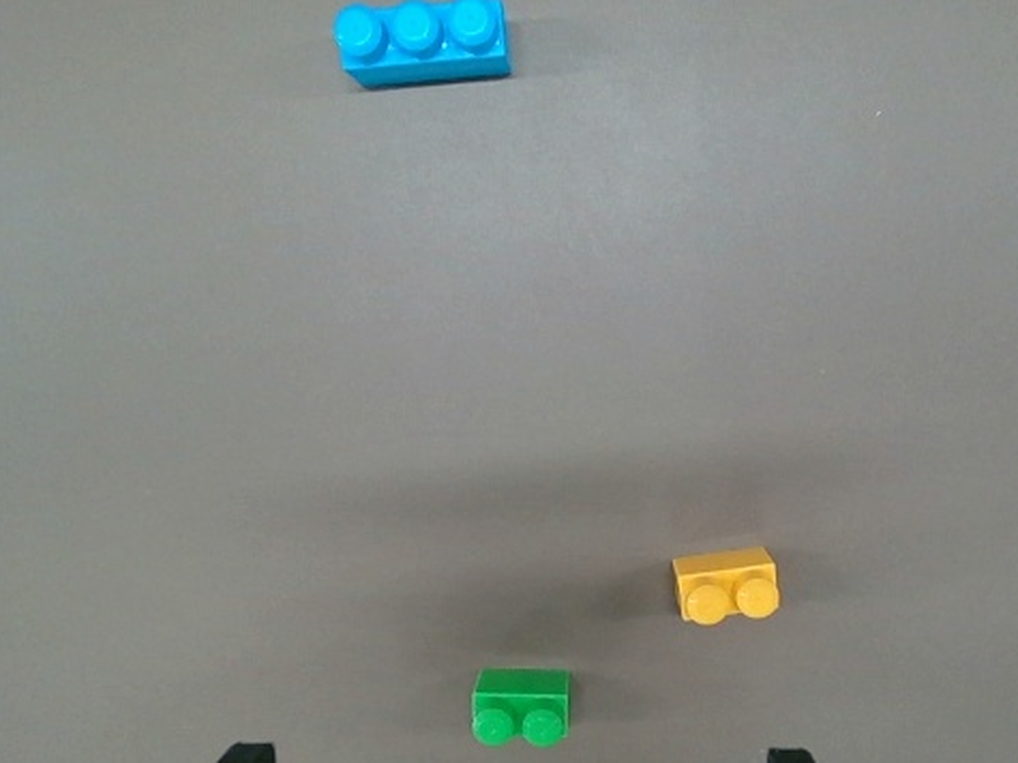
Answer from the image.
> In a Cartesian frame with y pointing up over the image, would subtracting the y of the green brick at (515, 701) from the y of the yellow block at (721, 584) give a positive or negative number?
positive
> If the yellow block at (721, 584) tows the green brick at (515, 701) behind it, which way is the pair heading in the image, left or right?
right
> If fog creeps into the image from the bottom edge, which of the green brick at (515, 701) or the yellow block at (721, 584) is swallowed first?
the green brick
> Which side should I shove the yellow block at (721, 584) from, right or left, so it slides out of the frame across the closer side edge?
left
